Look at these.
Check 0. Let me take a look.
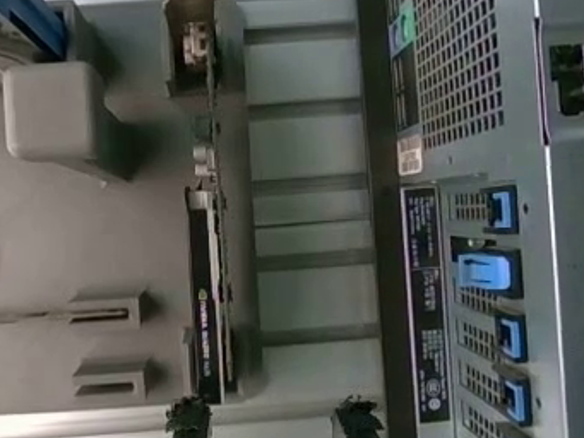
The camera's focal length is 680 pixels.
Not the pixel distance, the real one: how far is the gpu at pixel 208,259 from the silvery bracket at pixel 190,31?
9.1 cm

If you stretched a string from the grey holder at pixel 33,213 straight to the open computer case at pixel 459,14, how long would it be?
22.3 cm

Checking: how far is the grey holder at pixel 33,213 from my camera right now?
33.6 cm

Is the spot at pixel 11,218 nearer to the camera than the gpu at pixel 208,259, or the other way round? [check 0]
the gpu at pixel 208,259

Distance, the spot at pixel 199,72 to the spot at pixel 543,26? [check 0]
17.1 cm

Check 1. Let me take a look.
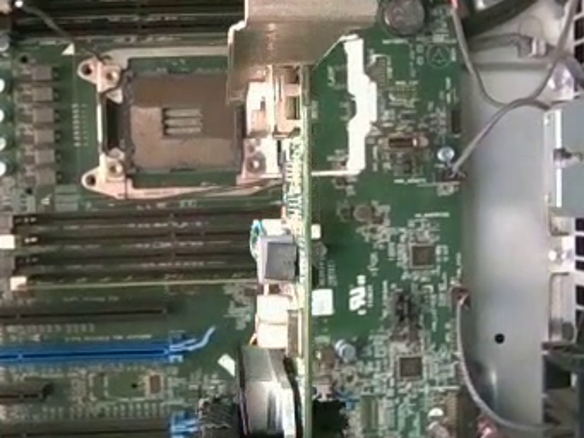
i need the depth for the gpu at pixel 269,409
14.1 cm

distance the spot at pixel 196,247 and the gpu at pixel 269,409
20.6 cm

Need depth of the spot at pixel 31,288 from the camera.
31.1 cm

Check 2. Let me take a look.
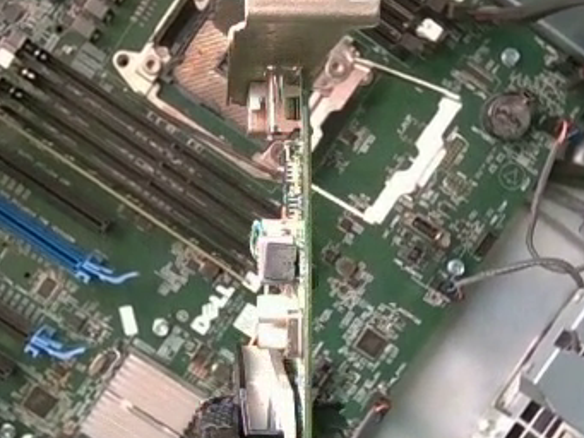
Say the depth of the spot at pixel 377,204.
27.0 cm

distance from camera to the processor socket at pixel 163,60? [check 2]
30.3 cm

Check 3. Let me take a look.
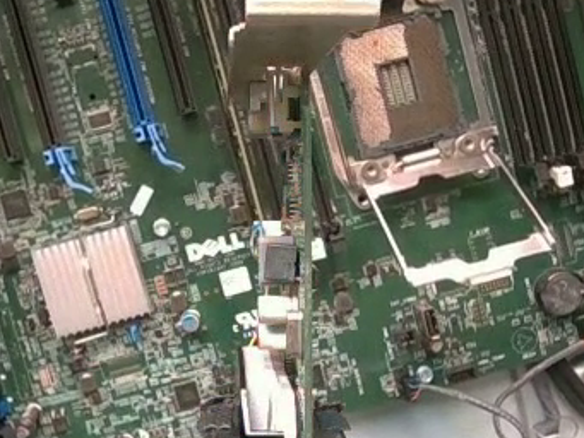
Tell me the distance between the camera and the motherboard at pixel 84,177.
30.1 cm

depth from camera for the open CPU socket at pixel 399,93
31.3 cm

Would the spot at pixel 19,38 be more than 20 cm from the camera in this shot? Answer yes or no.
yes

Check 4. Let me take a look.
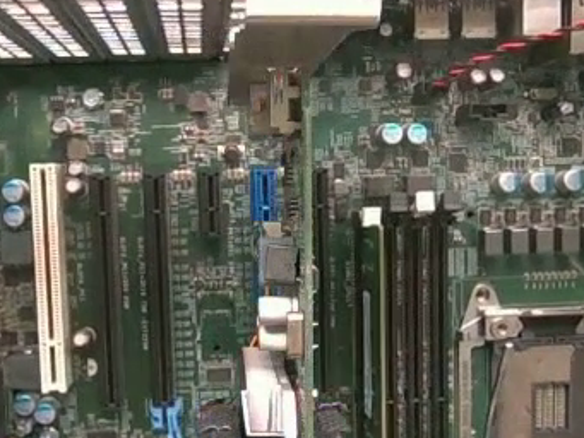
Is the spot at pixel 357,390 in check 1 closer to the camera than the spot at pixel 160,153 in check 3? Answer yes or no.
no

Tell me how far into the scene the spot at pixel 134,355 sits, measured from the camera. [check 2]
30.4 cm

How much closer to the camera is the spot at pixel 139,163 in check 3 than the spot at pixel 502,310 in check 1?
7.7 cm

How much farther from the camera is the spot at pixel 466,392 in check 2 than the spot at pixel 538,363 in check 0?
13.9 cm

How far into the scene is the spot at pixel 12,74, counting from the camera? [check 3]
29.4 cm

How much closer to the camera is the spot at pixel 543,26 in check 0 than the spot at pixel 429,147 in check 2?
7.6 cm

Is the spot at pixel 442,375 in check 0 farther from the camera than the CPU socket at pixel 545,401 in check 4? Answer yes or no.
yes

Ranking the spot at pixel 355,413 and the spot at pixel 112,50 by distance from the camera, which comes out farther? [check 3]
the spot at pixel 355,413

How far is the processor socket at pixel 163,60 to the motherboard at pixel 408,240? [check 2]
14.1 cm

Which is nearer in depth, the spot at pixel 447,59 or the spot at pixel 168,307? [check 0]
the spot at pixel 447,59

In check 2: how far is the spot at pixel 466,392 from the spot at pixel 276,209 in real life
13.6 cm

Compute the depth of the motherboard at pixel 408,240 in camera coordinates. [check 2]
32.3 cm

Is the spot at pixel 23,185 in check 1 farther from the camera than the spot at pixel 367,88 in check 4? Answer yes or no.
yes

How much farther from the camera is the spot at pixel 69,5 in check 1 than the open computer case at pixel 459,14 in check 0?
8.4 cm

